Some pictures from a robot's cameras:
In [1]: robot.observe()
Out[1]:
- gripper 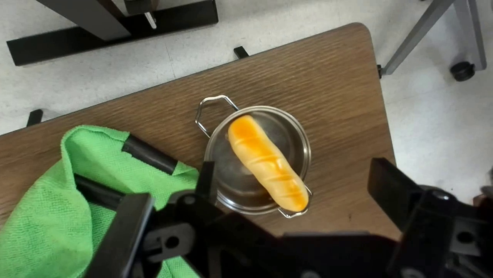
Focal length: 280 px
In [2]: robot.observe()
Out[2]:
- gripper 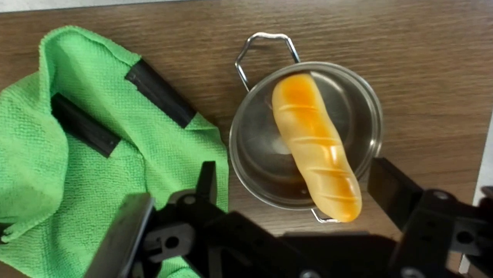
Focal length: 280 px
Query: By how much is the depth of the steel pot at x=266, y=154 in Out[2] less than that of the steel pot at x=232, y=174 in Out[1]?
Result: 7.0 cm
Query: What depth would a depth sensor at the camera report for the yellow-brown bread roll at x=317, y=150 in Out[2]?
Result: 17.1 cm
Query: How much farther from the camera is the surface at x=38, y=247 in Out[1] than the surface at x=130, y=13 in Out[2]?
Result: 6.3 cm
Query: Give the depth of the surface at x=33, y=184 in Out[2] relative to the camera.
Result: 18.8 cm
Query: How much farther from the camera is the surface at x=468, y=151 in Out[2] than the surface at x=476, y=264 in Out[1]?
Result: 11.0 cm
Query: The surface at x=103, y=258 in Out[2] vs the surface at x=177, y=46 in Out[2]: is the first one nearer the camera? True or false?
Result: True
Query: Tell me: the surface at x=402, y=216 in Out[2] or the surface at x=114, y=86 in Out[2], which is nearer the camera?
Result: The surface at x=402, y=216 in Out[2]
